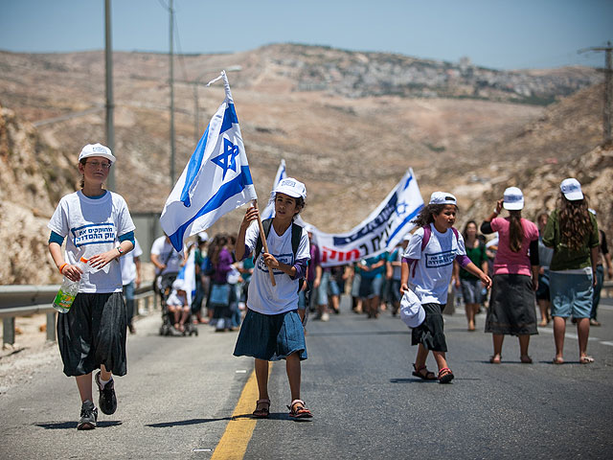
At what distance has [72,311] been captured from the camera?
266 inches

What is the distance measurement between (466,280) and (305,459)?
10.8m

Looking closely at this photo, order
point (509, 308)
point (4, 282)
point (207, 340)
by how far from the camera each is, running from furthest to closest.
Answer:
point (4, 282) → point (207, 340) → point (509, 308)

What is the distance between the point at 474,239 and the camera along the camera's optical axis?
53.3 ft

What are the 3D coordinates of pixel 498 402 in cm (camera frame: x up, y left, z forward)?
(-142, -159, 767)

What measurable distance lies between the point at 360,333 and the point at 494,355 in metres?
5.32

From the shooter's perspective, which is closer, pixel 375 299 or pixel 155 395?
pixel 155 395

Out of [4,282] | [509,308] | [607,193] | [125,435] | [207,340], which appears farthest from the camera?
[607,193]

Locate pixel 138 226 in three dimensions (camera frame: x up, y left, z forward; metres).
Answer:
(0.11, 5.37, 29.67)

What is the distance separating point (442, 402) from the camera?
7.69 m

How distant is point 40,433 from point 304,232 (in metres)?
2.43

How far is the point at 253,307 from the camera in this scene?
7113 mm

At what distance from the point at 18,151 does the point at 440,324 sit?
983 inches

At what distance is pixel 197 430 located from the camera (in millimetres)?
6609

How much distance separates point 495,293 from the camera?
10531 millimetres

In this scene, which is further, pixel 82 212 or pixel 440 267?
pixel 440 267

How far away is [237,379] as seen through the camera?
31.0 ft

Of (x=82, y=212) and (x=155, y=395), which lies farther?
(x=155, y=395)

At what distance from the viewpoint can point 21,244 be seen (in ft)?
74.4

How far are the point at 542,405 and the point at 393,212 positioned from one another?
10.2 metres

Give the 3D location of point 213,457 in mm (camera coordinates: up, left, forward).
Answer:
(-1394, 572, 5691)

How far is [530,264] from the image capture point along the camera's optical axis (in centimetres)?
1053

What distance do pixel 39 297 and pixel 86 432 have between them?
7.18 m
